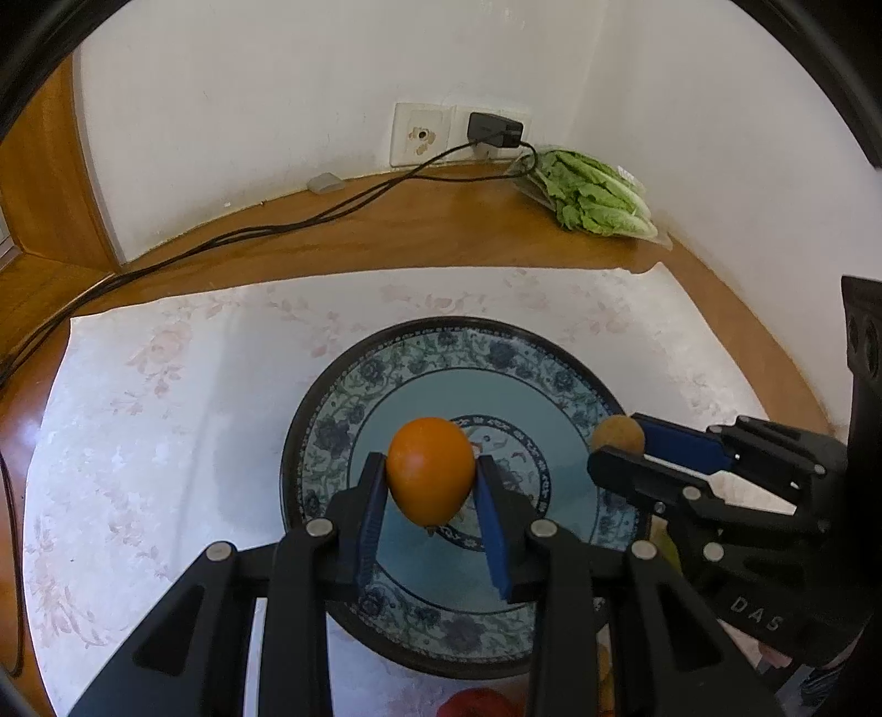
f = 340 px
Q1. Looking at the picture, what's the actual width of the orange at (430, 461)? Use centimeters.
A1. 3.0 cm

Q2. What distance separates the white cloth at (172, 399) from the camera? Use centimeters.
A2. 15.1 cm

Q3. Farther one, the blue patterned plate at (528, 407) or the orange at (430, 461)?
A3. the blue patterned plate

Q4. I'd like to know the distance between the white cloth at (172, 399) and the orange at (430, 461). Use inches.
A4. 6.0 in

